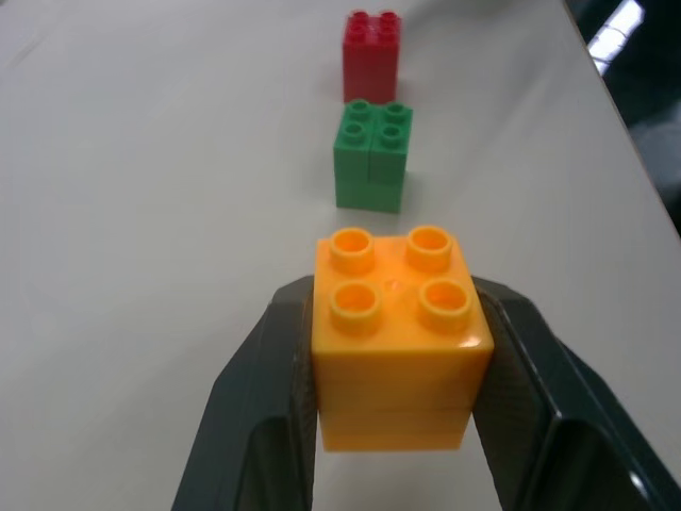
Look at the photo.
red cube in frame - YES.
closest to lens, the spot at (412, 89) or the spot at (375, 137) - The spot at (375, 137).
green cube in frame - YES.
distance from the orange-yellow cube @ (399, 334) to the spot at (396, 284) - 1.3 cm.
